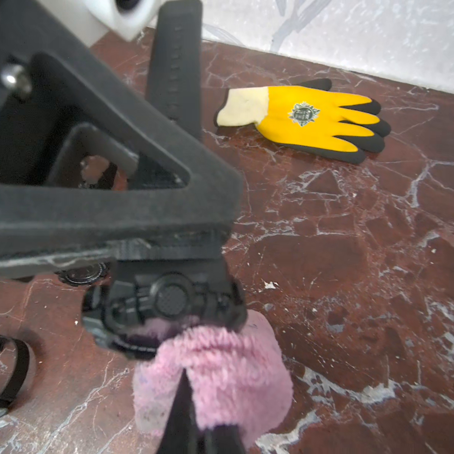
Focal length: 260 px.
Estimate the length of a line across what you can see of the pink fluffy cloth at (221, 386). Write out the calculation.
Real span ~ 5.2 cm
Edges: (135, 413), (285, 367)
Span in the image = sqrt((285 - 135)**2 + (413 - 367)**2) = 157 px
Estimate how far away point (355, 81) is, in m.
0.430
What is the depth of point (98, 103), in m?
0.072
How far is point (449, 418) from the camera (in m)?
0.231
